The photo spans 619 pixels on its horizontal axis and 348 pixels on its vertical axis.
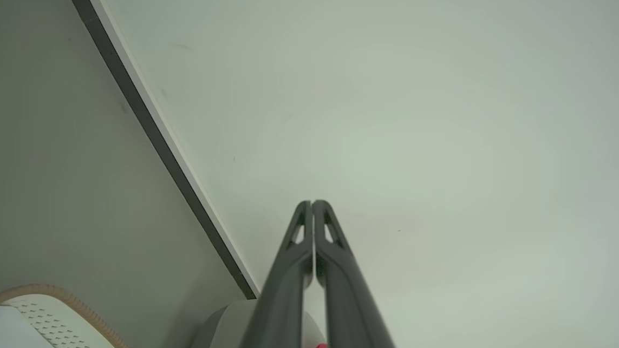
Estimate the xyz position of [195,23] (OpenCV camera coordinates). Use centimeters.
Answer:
(-23.7, -31.4, 55.2)

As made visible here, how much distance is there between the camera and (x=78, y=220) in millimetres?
473

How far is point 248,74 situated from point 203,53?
105mm

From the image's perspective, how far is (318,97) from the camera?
61.2 centimetres

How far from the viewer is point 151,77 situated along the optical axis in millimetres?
610

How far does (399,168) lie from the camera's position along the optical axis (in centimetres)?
68.7

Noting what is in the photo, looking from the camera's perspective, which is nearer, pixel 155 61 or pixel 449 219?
pixel 155 61

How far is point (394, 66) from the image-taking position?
22.49 inches

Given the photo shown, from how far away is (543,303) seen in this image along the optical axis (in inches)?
35.50

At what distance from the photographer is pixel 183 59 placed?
58.7 cm

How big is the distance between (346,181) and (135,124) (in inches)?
21.95

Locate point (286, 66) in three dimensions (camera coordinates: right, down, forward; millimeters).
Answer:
(-51, -234, 584)

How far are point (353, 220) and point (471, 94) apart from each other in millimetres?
432

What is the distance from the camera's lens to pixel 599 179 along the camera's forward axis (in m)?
0.647

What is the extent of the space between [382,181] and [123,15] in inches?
27.71

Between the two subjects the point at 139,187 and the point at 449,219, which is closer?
the point at 139,187

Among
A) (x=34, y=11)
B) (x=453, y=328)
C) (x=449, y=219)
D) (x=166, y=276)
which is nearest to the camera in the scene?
(x=34, y=11)

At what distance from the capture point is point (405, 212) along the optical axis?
2.468 ft

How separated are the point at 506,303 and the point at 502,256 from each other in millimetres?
265

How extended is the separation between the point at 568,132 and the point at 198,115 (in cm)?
87.9

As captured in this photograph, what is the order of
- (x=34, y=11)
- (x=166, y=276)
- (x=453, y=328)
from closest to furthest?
1. (x=34, y=11)
2. (x=166, y=276)
3. (x=453, y=328)

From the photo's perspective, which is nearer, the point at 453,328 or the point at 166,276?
the point at 166,276

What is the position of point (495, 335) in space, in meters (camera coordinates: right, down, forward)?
(0.756, 0.656, 1.010)
